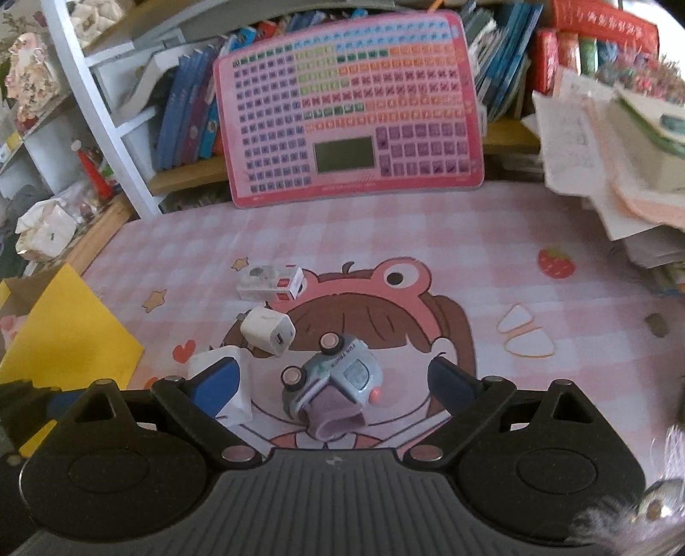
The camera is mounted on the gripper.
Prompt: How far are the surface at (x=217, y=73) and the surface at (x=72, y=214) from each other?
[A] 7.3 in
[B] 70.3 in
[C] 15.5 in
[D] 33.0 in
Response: [C] 15.5 in

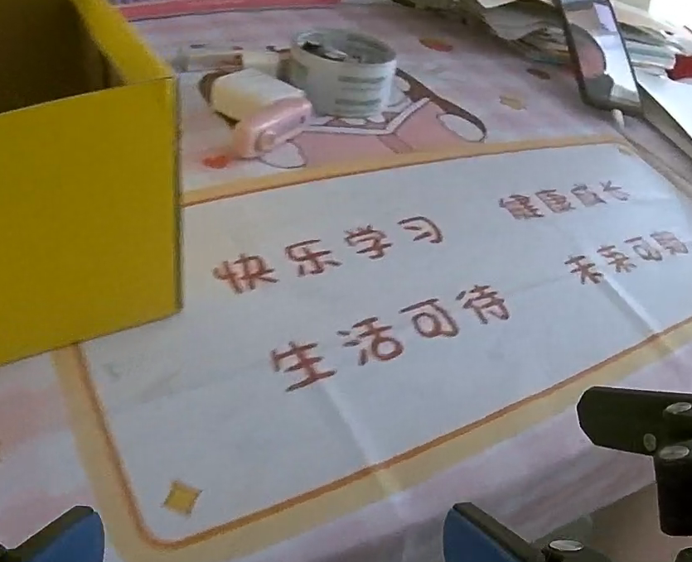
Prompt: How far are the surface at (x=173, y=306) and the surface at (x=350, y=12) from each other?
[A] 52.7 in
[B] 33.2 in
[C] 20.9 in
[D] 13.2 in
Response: [C] 20.9 in

